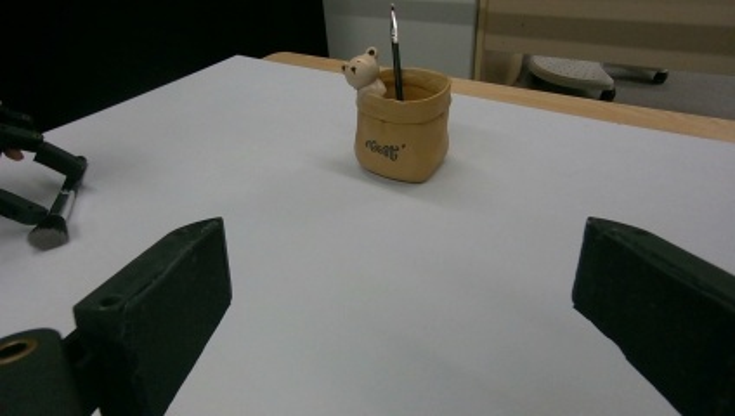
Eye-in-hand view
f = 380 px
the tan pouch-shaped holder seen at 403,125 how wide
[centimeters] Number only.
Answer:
7.4
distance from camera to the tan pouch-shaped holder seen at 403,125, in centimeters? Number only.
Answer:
29.4
